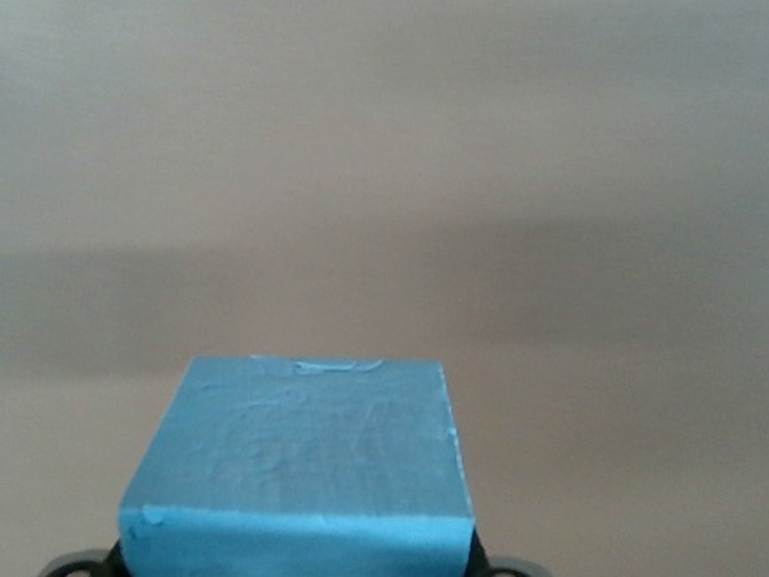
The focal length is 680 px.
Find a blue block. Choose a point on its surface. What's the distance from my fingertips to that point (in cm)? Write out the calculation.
Where the fingertips would meet: at (308, 543), depth ≈ 16.4 cm
Blue block: at (297, 515), depth ≈ 11.6 cm
Ahead = object depth - fingertip depth = 11.6 - 16.4 = -4.8 cm
Right of the fingertips ≈ 0.1 cm
Down from the fingertips ≈ -2.3 cm
Distance = sqrt(ahead^2 + right^2 + down^2) = sqrt((-4.8)^2 + 0.1^2 + (-2.3)^2) = 5.3 cm
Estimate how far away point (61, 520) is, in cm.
36.9
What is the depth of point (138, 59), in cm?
28.1
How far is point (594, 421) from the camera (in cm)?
34.5
